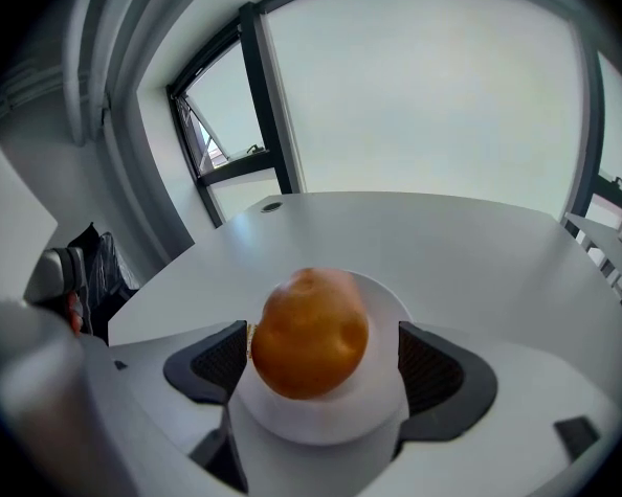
Looking from the camera, how much further away is the spot at (327,173) than the spot at (249,381)? Answer in cm. -> 66.3cm
Checking: how far is the spot at (327,173) from the spot at (289,125)? Answer in cm. -> 31.5cm
Of the spot at (387,286) and the spot at (289,125), which one is farther from the camera? -> The spot at (289,125)
What depth does the camera see the spot at (435,189) at? Answer in cm. -> 58.0cm
Is the spot at (303,324) at less than 5.8cm from the camera? -> No
does the spot at (429,207) exceed 20cm in distance from the camera -> Yes
Could you work out the distance between the spot at (303,324) and the spot at (249,381)? Answer in cm. -> 8.8cm
